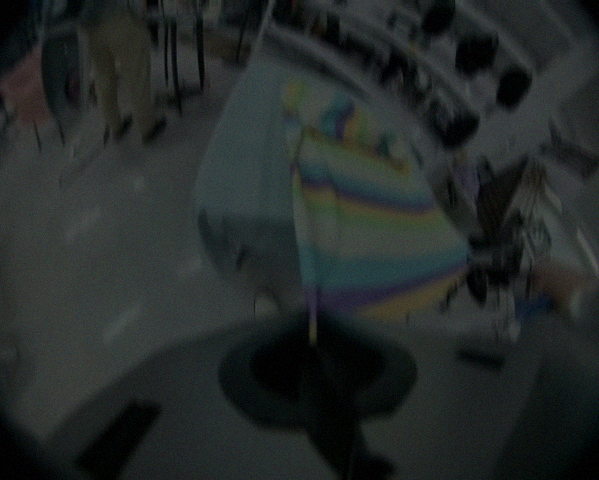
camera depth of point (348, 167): 27 cm
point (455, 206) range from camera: 122 cm
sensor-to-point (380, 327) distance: 7 cm
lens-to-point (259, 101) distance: 27 cm
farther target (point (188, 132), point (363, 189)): point (188, 132)
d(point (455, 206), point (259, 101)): 197 cm
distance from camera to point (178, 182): 78 cm
